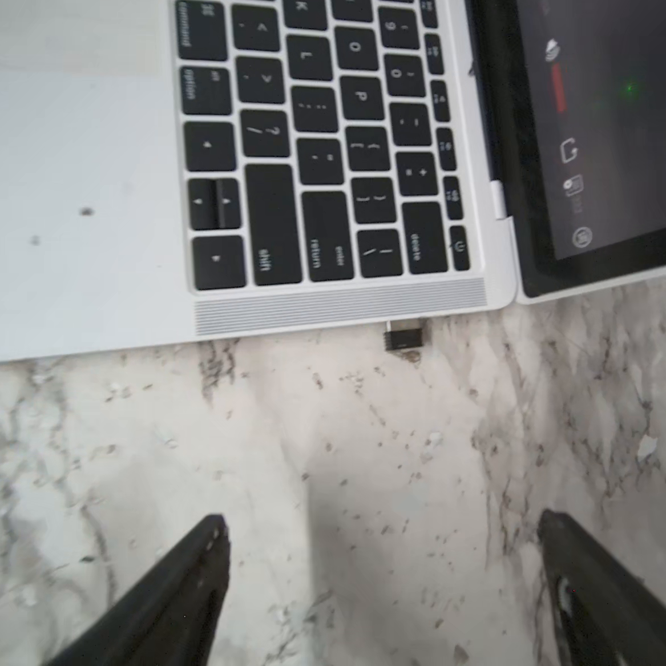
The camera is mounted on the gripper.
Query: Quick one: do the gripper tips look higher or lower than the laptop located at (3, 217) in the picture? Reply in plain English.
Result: The gripper tips are lower in the picture.
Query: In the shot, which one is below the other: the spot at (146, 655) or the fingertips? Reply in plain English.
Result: In the shot, the spot at (146, 655) is below the fingertips.
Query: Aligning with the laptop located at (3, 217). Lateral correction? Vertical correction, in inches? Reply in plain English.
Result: Lining the jaws up with the laptop located at (3, 217) requires a translation of 4.4 inches to the left and 2.5 inches up.
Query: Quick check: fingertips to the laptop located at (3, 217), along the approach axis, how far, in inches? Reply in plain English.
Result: Ignoring sideways offset, the laptop located at (3, 217) is ahead of the fingertips along the approach axis by 2.0 inches.
